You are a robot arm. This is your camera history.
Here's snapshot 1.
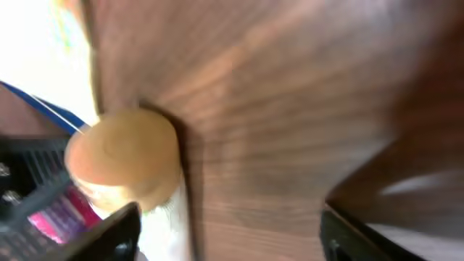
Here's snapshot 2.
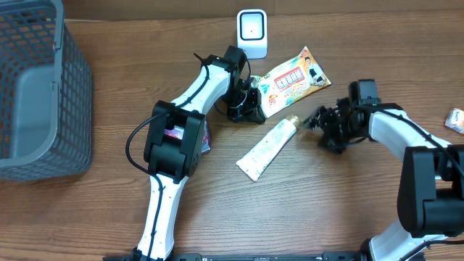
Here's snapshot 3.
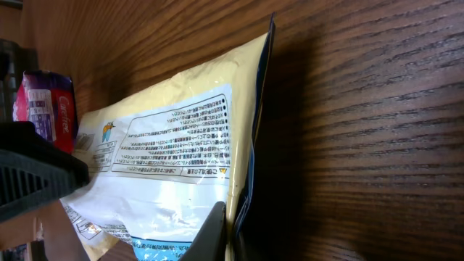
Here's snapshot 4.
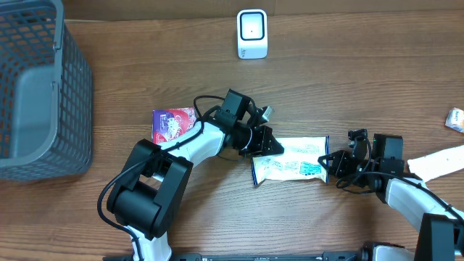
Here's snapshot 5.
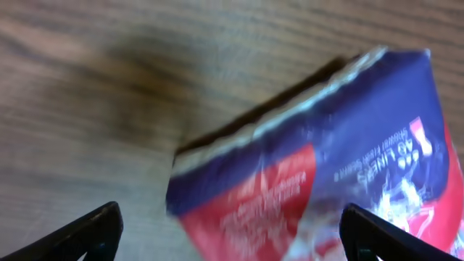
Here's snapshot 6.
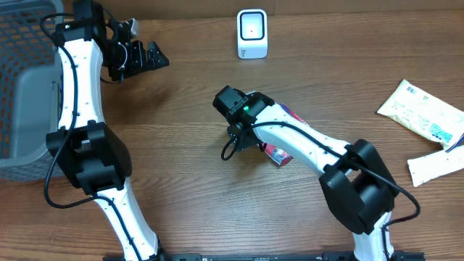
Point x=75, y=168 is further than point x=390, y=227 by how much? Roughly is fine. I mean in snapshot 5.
59 millimeters.

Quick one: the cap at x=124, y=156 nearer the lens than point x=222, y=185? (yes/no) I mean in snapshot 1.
Yes.

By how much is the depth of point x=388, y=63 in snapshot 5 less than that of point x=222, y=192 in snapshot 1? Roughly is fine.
26 millimeters.

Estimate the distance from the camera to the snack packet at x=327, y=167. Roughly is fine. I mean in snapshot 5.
103 millimeters.

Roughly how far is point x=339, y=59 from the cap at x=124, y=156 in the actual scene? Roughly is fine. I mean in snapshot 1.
89 millimeters.

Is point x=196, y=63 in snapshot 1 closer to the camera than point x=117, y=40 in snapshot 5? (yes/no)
Yes.

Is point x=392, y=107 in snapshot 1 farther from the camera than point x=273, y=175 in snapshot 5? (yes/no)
No.

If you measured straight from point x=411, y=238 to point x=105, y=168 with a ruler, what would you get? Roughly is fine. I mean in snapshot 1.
119 millimeters.

